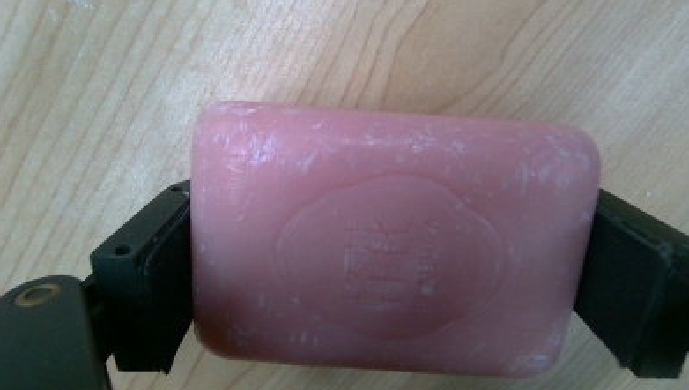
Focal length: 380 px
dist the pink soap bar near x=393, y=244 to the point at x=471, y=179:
1.7 cm
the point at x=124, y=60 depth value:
9.2 cm
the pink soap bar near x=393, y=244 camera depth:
6.7 cm
